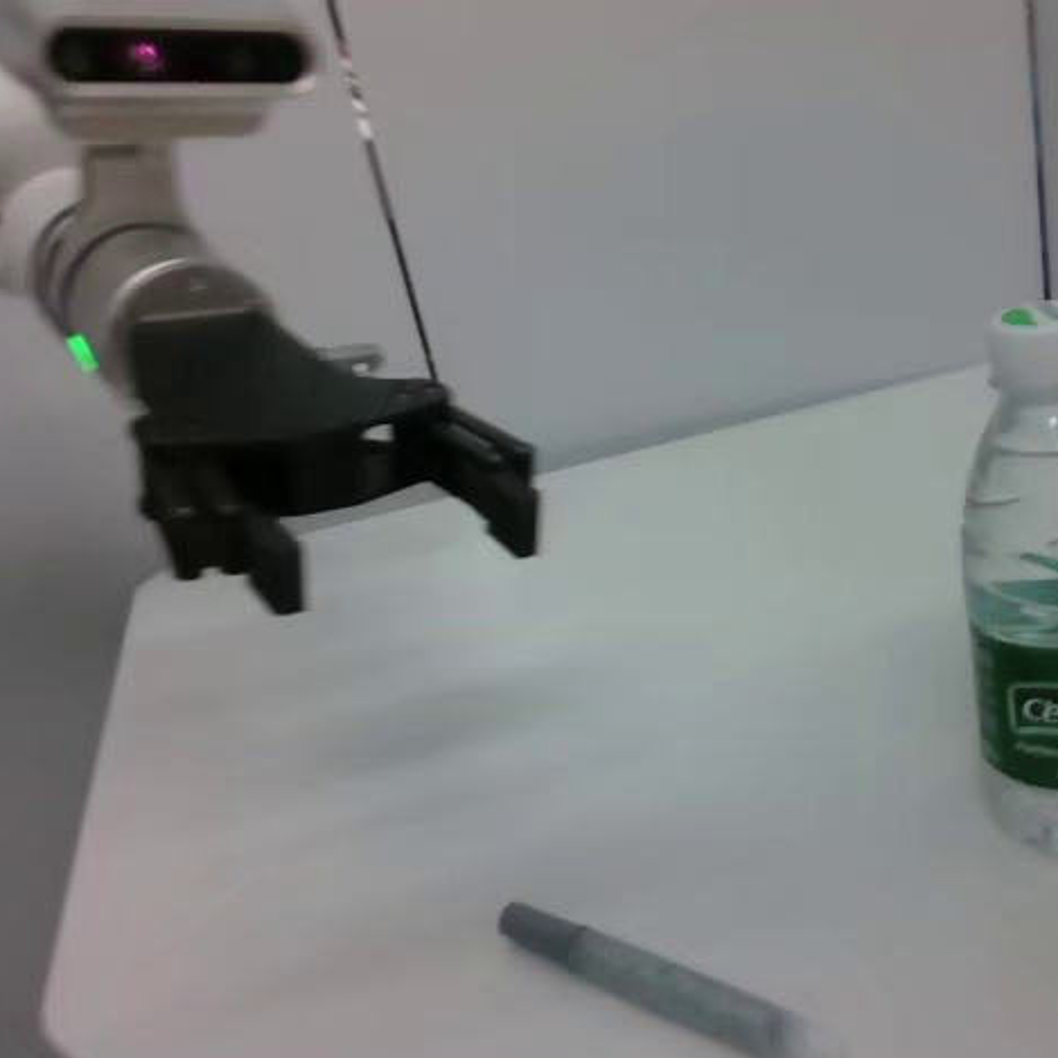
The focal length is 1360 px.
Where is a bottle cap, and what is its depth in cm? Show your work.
Location: (1045, 339)
Edges: (1041, 304), (1049, 389)
Apparent size = √((1049 − 1041)² + (389 − 304)²) = 85 px
Physical size ≈ 2.5 cm
Depth = focal length × physical size ÷ apparent size = 1360 × 2.5 ÷ 85 = 40.0 cm
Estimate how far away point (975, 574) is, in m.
0.43
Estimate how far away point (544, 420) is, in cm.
86.4
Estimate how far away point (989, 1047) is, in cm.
38.8
